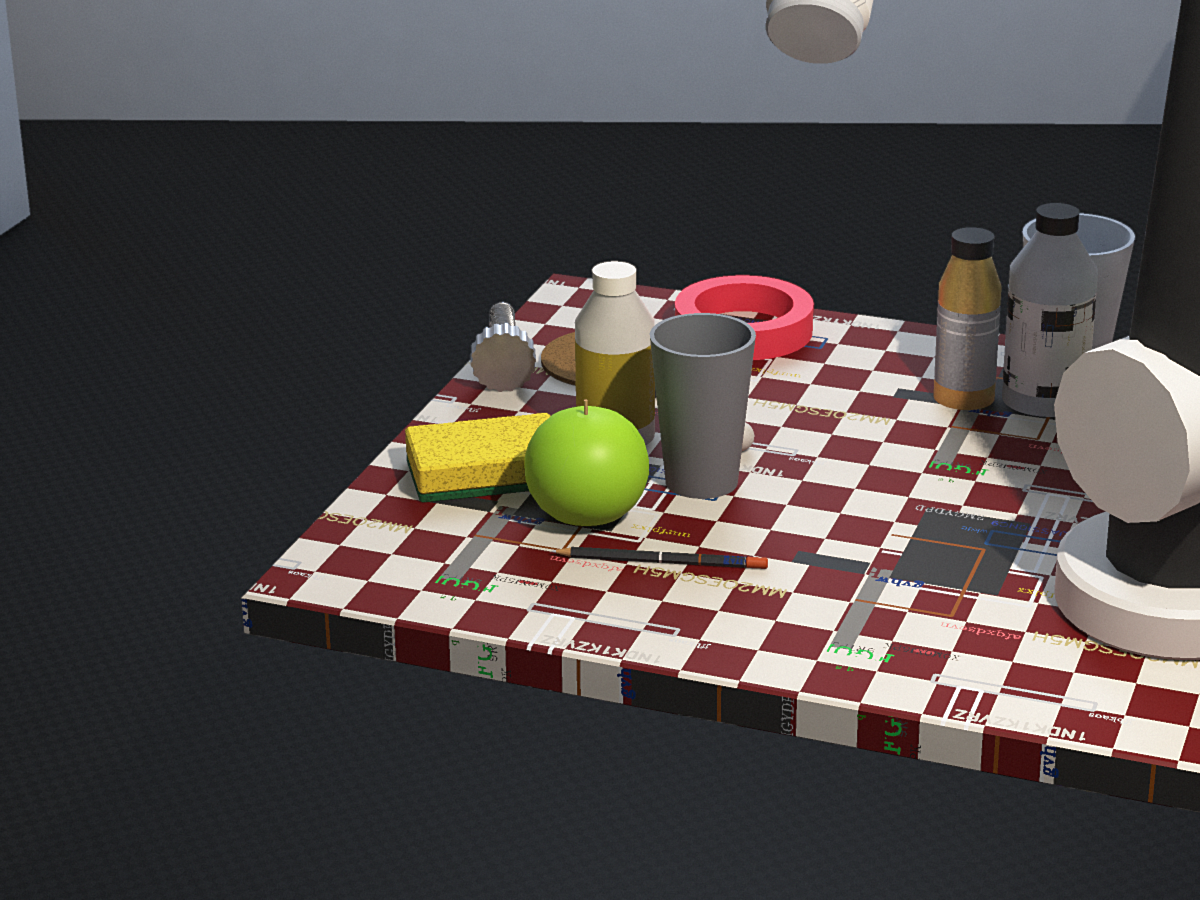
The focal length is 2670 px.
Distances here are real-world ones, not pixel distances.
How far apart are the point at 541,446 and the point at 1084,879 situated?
1.045 m

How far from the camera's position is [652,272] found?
390.1cm

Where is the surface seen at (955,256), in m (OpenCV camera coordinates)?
(0.252, -0.137, 1.894)

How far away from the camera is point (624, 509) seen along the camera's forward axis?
1761 millimetres

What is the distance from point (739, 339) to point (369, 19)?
107.18 inches

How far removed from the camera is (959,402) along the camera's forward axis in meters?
1.931

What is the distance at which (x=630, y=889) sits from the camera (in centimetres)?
256.1

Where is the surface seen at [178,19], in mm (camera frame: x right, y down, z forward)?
(-698, -713, 4426)

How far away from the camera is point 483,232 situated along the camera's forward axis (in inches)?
159.26

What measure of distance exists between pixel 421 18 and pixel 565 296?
7.789ft

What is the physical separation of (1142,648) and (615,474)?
1.170 feet

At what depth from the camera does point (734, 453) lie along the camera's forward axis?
1.807 m

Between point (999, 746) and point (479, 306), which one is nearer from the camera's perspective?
point (999, 746)

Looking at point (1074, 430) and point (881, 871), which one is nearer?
point (1074, 430)

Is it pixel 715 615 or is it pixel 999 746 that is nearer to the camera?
pixel 999 746

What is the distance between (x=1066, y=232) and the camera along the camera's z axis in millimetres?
1874

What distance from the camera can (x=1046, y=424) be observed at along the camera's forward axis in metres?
1.910
